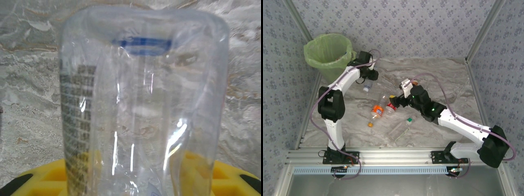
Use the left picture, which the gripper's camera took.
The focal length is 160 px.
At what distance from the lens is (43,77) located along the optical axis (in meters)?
0.207

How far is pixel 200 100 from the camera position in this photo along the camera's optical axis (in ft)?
0.713

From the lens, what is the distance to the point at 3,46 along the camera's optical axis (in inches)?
8.18

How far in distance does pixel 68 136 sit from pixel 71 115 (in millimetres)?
27

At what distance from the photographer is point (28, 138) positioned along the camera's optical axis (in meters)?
0.201

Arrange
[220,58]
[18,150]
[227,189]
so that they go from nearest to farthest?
1. [227,189]
2. [18,150]
3. [220,58]

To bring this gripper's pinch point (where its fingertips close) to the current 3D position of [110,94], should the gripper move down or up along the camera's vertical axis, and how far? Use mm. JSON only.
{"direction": "up", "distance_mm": 40}

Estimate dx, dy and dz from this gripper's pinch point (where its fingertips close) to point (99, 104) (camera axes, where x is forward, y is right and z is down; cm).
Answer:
(11.4, -4.4, -2.7)

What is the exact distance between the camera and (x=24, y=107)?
20.3cm

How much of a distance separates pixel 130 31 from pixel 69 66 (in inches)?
3.73

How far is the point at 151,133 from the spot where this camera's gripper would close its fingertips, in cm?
11.9

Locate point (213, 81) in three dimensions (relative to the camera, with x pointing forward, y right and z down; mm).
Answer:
(219, 111, -22)

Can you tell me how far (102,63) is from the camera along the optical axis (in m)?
0.213

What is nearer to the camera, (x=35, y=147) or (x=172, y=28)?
(x=35, y=147)

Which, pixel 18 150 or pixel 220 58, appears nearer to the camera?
pixel 18 150

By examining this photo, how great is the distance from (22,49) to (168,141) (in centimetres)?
22.7

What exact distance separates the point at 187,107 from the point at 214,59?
0.254ft

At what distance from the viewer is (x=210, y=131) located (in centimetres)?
21.6

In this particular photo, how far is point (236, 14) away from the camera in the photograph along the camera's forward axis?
0.228 m

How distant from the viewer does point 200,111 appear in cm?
21.7

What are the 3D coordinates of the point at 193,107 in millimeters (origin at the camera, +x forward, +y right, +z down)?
(217, 83, 13)

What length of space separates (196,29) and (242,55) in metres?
0.075

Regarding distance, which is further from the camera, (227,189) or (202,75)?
(202,75)

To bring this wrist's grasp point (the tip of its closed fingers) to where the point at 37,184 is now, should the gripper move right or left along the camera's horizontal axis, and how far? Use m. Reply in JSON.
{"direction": "left", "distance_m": 0.035}

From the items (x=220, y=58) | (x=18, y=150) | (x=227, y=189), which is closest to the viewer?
(x=227, y=189)

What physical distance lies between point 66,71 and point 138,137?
0.128m

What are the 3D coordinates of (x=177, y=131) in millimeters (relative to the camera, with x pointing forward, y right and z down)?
(212, 60, 44)
